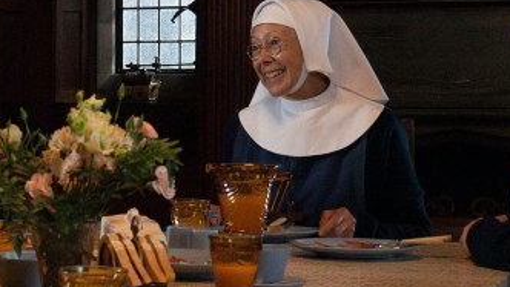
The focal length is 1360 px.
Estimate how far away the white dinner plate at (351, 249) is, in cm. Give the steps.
Opposite edges: (294, 245), (423, 246)
Actual size ≈ 27.7 cm
Apparent size = √((423 - 294)² + (246 - 245)²) = 129 px
Distance = focal length · actual size / apparent size = 1360 · 27.7 / 129 = 292.0 cm
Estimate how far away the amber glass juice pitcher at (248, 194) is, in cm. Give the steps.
Opposite edges: (210, 177), (290, 177)
Actual size ≈ 14.9 cm
Apparent size = 290 - 210 = 80 px
Distance = focal length · actual size / apparent size = 1360 · 14.9 / 80 = 253.3 cm
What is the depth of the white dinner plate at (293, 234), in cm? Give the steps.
Opposite edges: (264, 233), (317, 233)
Actual size ≈ 12.6 cm
Apparent size = 317 - 264 = 53 px
Distance = focal length · actual size / apparent size = 1360 · 12.6 / 53 = 323.3 cm
